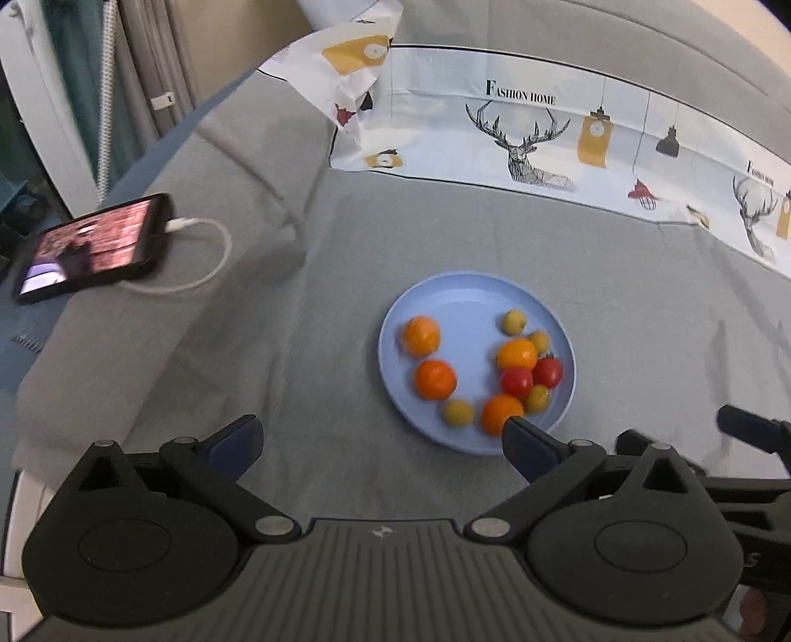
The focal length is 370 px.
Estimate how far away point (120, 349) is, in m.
0.190
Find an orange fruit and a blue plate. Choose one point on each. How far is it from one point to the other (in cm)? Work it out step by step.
Orange fruit: at (435, 378), depth ~ 31.6 cm
Blue plate: at (468, 304), depth ~ 38.5 cm
Difference in the image plane ~ 8.2 cm
Depth difference = 38.5 - 31.6 = 6.9 cm
Distance = sqrt(difference in the image plane**2 + depth difference**2) = sqrt(8.2**2 + 6.9**2) = 10.7 cm
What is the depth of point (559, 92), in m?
0.485
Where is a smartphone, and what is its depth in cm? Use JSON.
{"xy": [122, 241], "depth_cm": 21.0}
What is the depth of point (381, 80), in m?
0.521
